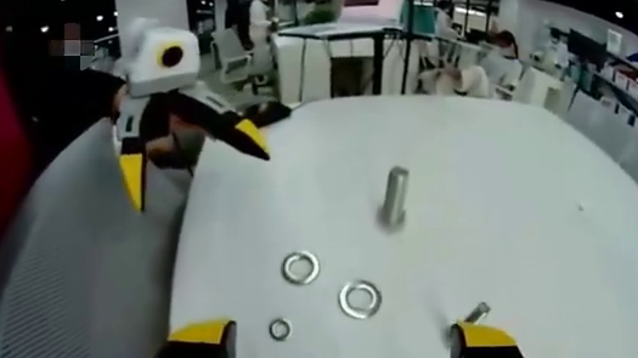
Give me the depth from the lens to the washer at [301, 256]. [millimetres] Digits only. 244
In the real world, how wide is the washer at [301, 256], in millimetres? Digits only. 34
